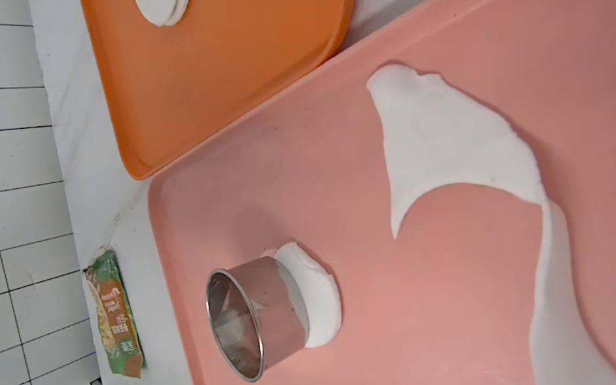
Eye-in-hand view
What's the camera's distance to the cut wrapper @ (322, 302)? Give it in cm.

About 26.4 cm.

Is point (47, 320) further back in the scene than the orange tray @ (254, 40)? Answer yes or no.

Yes.

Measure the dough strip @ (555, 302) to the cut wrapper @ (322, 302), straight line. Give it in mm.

About 129 mm.

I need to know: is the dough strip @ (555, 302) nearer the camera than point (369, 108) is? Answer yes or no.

Yes.

